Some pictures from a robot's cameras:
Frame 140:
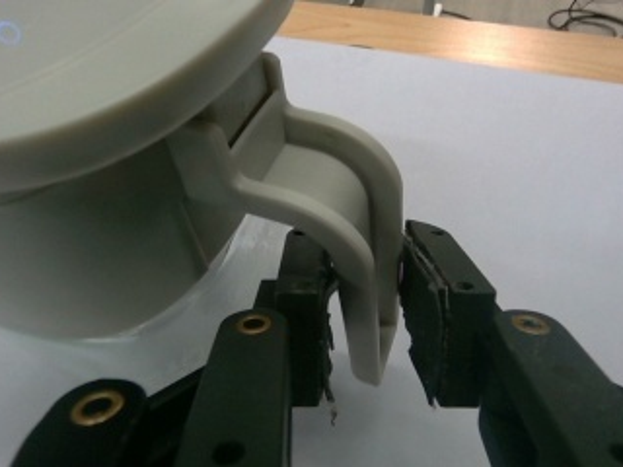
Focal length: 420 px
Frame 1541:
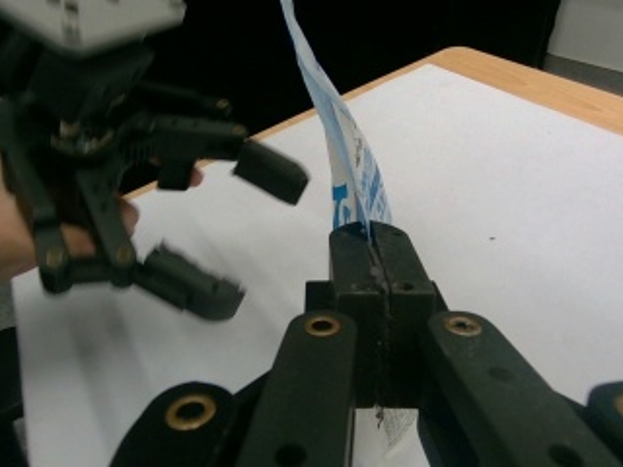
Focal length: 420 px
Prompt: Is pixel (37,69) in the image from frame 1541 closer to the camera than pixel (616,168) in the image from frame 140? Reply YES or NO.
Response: YES.

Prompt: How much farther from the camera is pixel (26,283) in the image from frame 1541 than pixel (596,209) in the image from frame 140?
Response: 0.18 m.

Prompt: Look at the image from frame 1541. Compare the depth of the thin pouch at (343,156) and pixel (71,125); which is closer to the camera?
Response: The thin pouch at (343,156).

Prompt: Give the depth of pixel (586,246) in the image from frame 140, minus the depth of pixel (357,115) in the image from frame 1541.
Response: -0.29 m.

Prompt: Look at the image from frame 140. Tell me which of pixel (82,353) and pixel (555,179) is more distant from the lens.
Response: Pixel (555,179).

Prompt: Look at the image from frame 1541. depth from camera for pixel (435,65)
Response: 0.56 m.

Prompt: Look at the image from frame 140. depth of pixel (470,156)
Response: 0.20 m.

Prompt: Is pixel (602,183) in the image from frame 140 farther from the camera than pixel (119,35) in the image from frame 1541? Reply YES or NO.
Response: YES.

